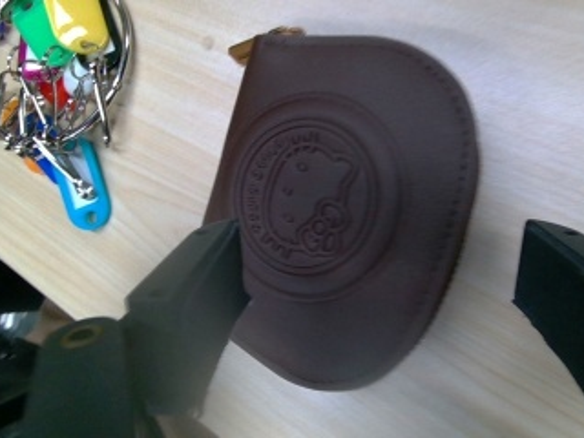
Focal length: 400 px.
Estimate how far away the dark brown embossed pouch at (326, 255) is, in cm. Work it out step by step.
Physical size: about 11.1 cm
Opposite edges: (292, 380), (386, 39)
Apparent size = sqrt((386 - 292)^2 + (380 - 39)^2) = 354 px
Distance = focal length * physical size / apparent size = 400 * 11.1 / 354 = 12.5 cm
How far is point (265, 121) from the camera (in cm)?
13.0
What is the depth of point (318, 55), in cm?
12.4
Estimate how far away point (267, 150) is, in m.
0.130
